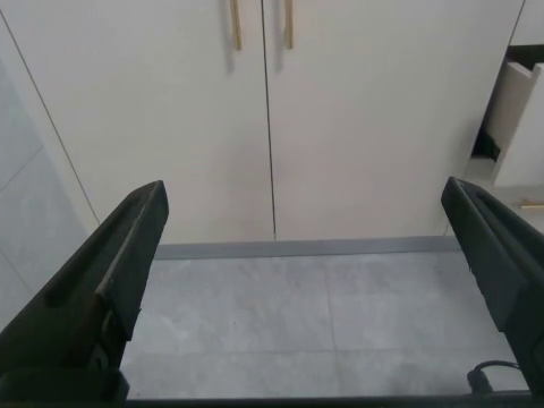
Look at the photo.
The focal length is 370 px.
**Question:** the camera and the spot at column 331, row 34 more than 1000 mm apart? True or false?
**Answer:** false

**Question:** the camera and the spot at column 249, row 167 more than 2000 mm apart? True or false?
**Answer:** false

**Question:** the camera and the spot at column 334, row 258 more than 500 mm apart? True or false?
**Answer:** true

